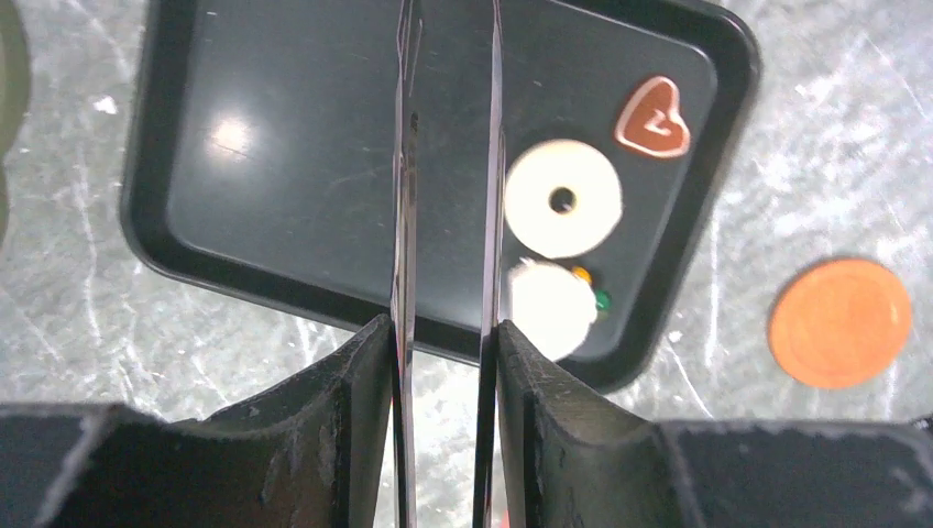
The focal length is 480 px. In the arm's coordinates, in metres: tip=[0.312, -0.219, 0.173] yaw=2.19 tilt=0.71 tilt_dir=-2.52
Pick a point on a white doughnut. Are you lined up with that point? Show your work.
White doughnut: pixel (561, 164)
Going straight down, the gripper lands at: (457, 250)
Error right in the picture ≈ 0.060 m
Error up in the picture ≈ 0.054 m
Picture right, in the arm's axes = (cos(yaw), sin(yaw)) = (cos(2.19), sin(2.19)) = (-0.580, 0.814)
Picture up, in the arm's axes = (-sin(yaw), cos(yaw)) = (-0.814, -0.580)
Move = error right · picture right + error up · picture up = 0.060 · (-0.580, 0.814) + 0.054 · (-0.814, -0.580) = (-0.079, 0.018) m
Goal = tip + move = (0.312, -0.219) + (-0.079, 0.018) = (0.233, -0.201) m
Distance to move = √((-0.079)² + 0.018²) = 0.081 m
Lined up (within 0.02 m)? 0.081 ≥ 0.02, so no
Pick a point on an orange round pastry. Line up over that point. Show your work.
Orange round pastry: pixel (841, 318)
Going straight down, the gripper lands at: (457, 250)
Error right in the picture ≈ 0.256 m
Error up in the picture ≈ -0.041 m
Picture right, in the arm's axes = (cos(yaw), sin(yaw)) = (cos(2.19), sin(2.19)) = (-0.580, 0.814)
Picture up, in the arm's axes = (-sin(yaw), cos(yaw)) = (-0.814, -0.580)
Move = error right · picture right + error up · picture up = 0.256 · (-0.580, 0.814) + (-0.041) · (-0.814, -0.580) = (-0.115, 0.232) m
Goal = tip + move = (0.312, -0.219) + (-0.115, 0.232) = (0.197, 0.013) m
Distance to move = √((-0.115)² + 0.232²) = 0.259 m
Lined up before moving (within 0.02 m)? 0.259 ≥ 0.02, so no
